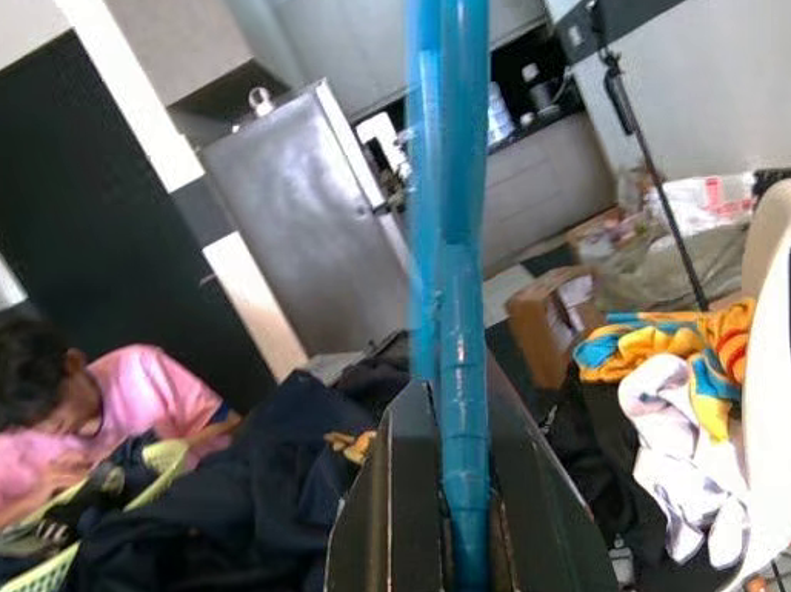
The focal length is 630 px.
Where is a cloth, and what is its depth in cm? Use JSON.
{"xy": [690, 469], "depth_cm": 66.9}
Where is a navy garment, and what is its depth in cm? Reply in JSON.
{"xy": [197, 585], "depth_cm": 44.5}
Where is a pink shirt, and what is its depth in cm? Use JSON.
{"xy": [16, 466], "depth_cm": 119.1}
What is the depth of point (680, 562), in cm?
65.5
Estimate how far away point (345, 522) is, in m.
0.070
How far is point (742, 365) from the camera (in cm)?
70.1
